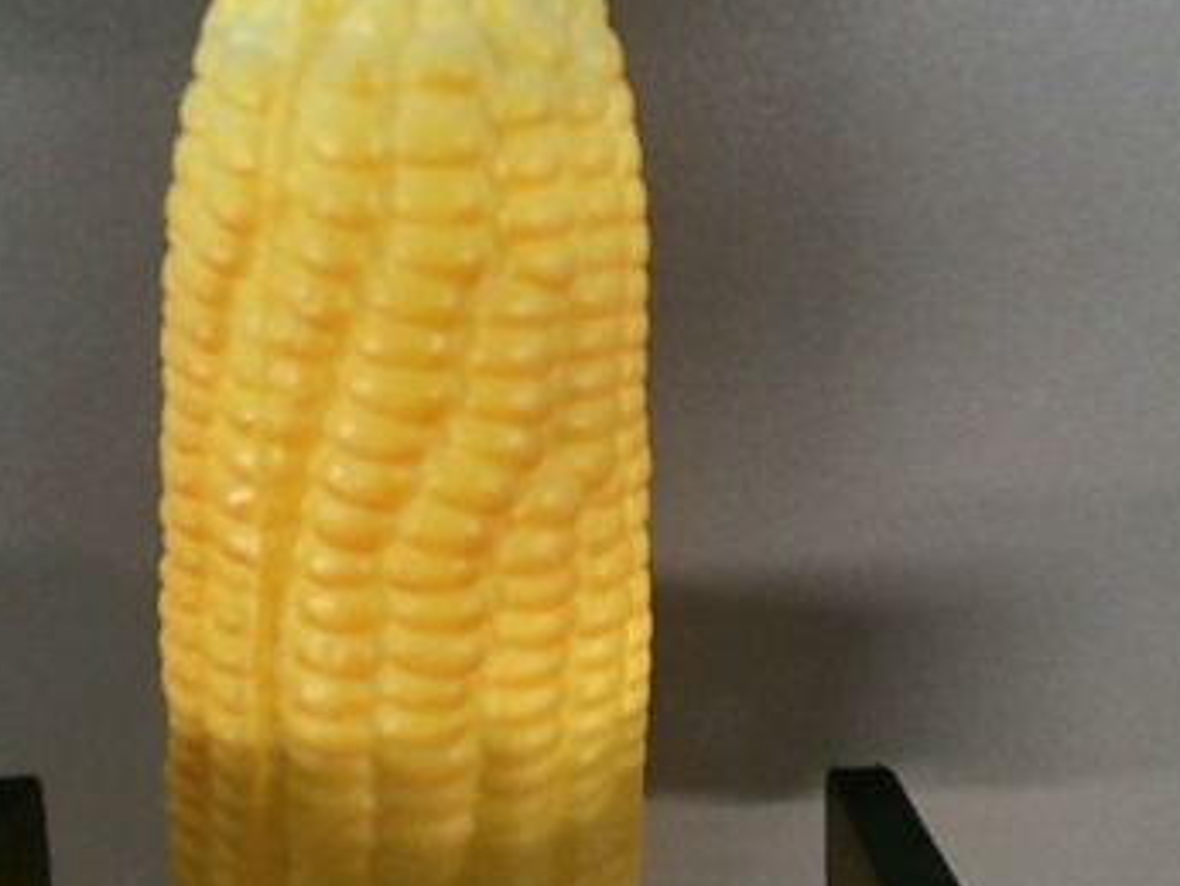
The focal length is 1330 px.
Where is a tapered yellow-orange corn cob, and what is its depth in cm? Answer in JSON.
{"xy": [401, 275], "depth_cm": 10.5}
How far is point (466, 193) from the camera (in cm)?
10.4
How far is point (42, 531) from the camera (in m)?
0.156
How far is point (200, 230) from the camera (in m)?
0.111
